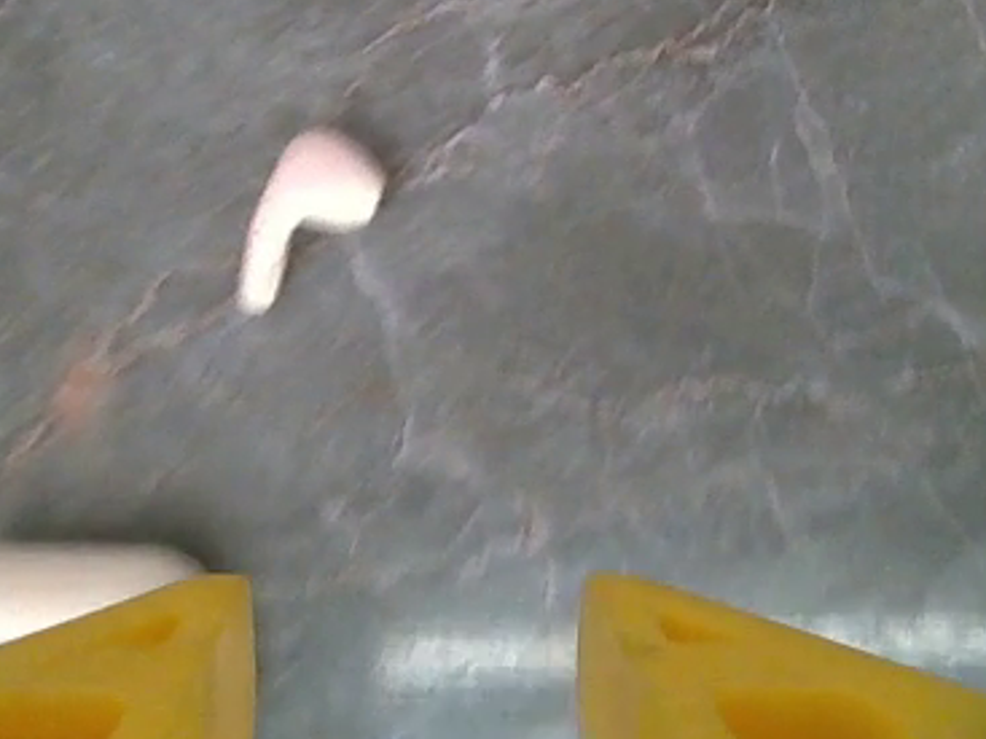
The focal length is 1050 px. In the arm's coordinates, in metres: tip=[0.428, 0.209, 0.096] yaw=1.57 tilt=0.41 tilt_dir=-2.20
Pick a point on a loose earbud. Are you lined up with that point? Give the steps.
Loose earbud: at (304, 205)
Spot straight below the gripper: (576, 363)
Gap right in the image ≈ -0.040 m
Gap up in the image ≈ 0.024 m
Image right, in the arm's axes = (cos(yaw), sin(yaw)) = (cos(1.57), sin(1.57)) = (0.001, 1.000)
Image up, in the arm's axes = (-sin(yaw), cos(yaw)) = (-1.000, 0.001)
Move = gap right * image right + gap up * image up = -0.040 * (0.001, 1.000) + 0.024 * (-1.000, 0.001) = (-0.024, -0.040) m
Target = tip + move = (0.428, 0.209) + (-0.024, -0.040) = (0.404, 0.169) m
Length of the move = sqrt((-0.024)^2 + (-0.040)^2) = 0.047 m
Lined up (within 0.02 m)? 0.047 >= 0.02, so no
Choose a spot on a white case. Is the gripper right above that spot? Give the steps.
White case: at (41, 595)
Spot straight below the gripper: (576, 363)
Gap right in the image ≈ -0.088 m
Gap up in the image ≈ -0.046 m
Image right, in the arm's axes = (cos(yaw), sin(yaw)) = (cos(1.57), sin(1.57)) = (0.001, 1.000)
Image up, in the arm's axes = (-sin(yaw), cos(yaw)) = (-1.000, 0.001)
Move = gap right * image right + gap up * image up = -0.088 * (0.001, 1.000) + (-0.046) * (-1.000, 0.001) = (0.046, -0.088) m
Target = tip + move = (0.428, 0.209) + (0.046, -0.088) = (0.474, 0.121) m
Length of the move = sqrt(0.046^2 + (-0.088)^2) = 0.099 m
Lined up (within 0.02 m)? 0.099 >= 0.02, so no
